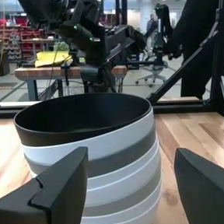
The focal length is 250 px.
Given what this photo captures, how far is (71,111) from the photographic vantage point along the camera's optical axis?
0.360 m

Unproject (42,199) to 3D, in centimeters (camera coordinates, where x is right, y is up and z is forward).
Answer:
(-1.8, -2.2, 6.3)

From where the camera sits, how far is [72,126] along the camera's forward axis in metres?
0.361

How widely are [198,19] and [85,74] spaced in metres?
0.403

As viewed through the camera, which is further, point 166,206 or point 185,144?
point 185,144

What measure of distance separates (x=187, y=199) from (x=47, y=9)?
0.545 metres

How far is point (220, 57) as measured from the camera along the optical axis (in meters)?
0.751

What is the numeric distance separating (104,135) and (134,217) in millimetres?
108

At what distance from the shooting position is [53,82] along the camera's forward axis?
1.994m

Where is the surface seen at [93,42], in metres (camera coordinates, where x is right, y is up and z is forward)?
(-0.048, 0.176, 0.641)

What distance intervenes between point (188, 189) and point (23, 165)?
1.516 ft

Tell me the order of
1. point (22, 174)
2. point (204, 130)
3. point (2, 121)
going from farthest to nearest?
1. point (2, 121)
2. point (204, 130)
3. point (22, 174)

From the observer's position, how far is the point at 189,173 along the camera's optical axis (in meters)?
0.090

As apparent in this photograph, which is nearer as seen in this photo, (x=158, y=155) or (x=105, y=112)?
(x=158, y=155)

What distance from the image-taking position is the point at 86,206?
252mm

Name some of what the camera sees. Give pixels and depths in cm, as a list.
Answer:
- black bowl (84, 118): 36.4 cm

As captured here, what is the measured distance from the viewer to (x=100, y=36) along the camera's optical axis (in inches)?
24.84

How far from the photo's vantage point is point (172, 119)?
0.732 m
